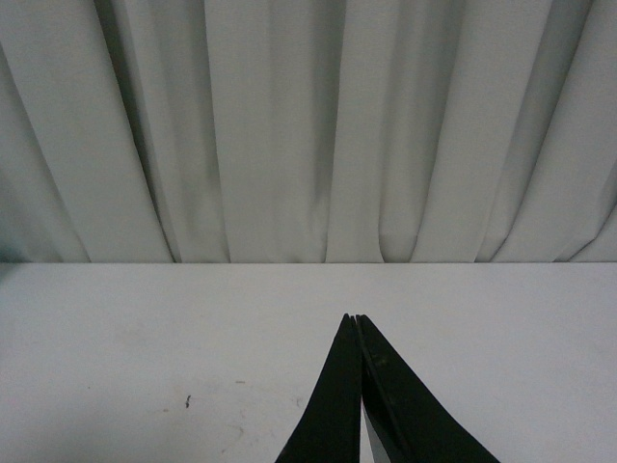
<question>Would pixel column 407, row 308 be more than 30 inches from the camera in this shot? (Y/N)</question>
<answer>N</answer>
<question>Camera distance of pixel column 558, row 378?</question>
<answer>16.2 inches</answer>
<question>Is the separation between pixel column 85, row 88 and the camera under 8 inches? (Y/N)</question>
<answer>N</answer>
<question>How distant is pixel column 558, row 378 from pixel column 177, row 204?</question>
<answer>19.6 inches</answer>
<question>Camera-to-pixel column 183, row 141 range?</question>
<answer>18.4 inches</answer>
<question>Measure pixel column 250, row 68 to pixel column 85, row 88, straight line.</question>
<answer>7.4 inches</answer>
